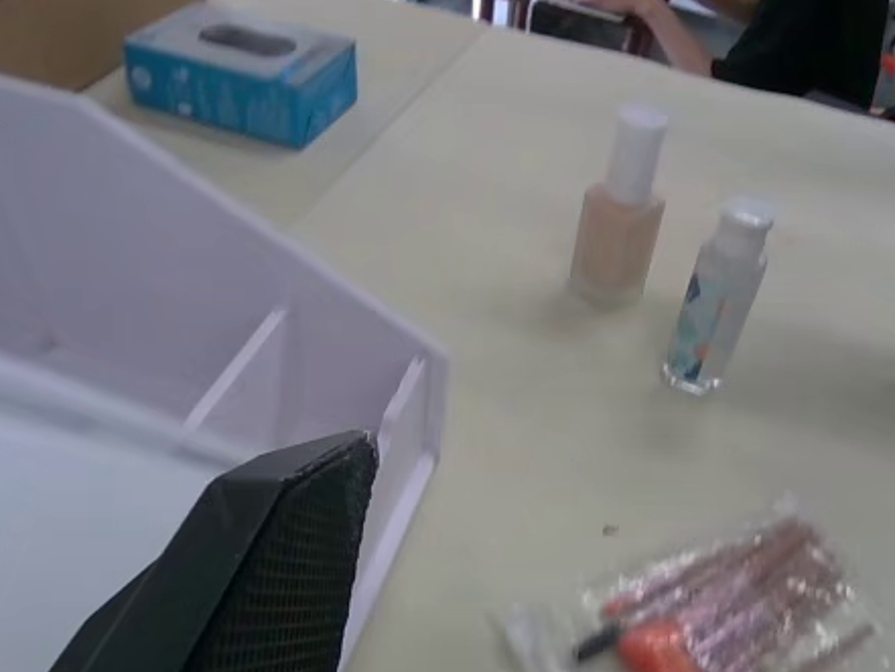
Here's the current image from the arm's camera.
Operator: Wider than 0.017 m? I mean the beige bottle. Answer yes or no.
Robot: yes
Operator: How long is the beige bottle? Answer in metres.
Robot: 0.11
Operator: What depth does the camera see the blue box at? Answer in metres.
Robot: 0.49
